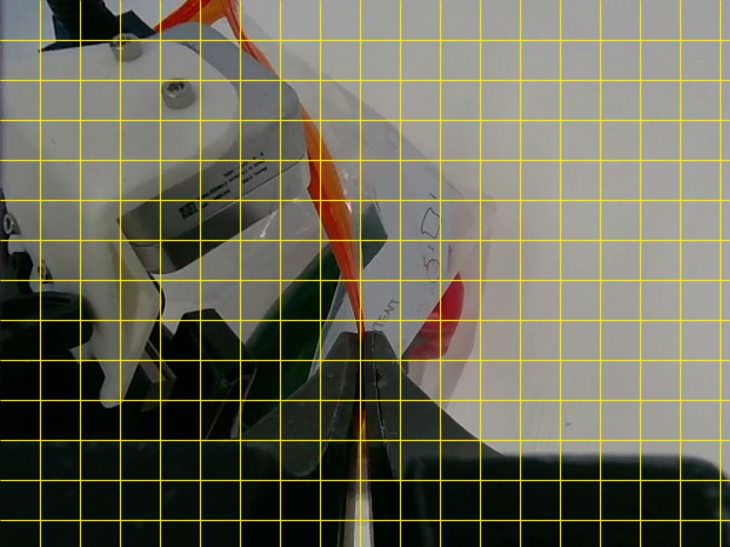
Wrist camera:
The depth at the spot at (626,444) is thirty-eight centimetres.
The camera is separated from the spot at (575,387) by thirty-eight centimetres.
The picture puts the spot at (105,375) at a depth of twelve centimetres.
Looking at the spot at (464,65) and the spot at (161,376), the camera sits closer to the spot at (161,376).
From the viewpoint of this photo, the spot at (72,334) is twelve centimetres away.
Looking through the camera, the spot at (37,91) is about nine centimetres away.
